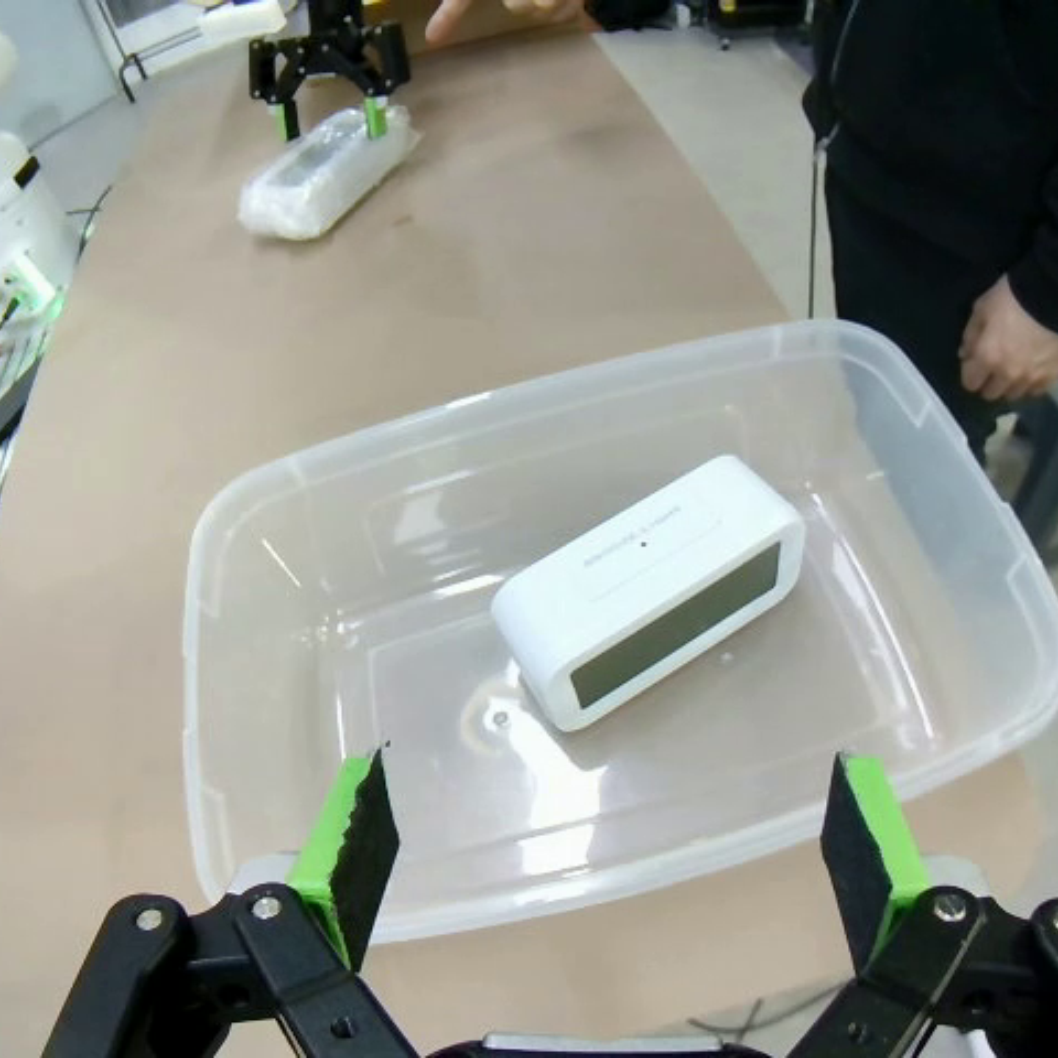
wondering how long the bare white clock is
(in millimeters)
133 mm

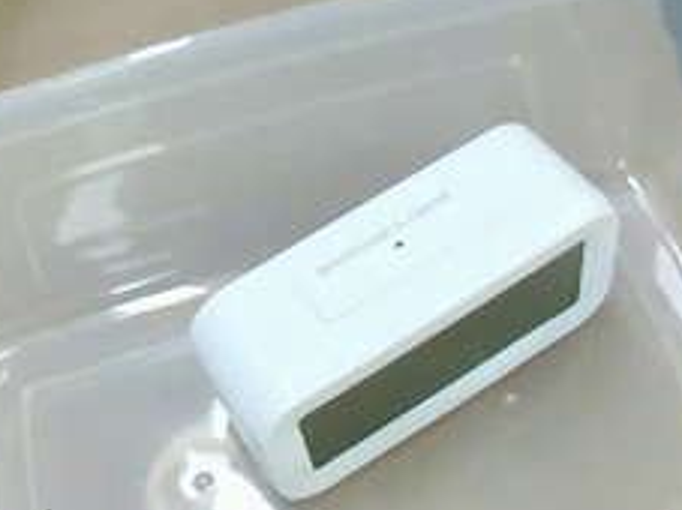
wondering how long the bare clock is
(in millimeters)
134 mm

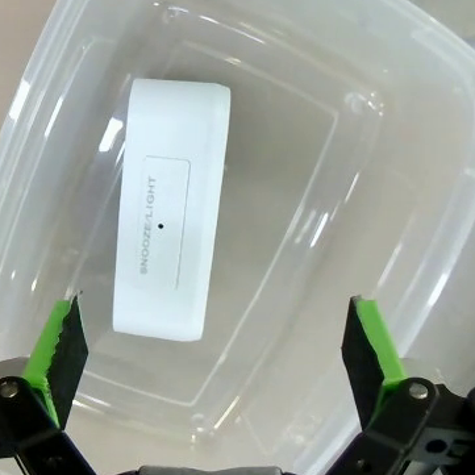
wondering how long the bare white rounded-rectangular clock is
(in millimeters)
130 mm

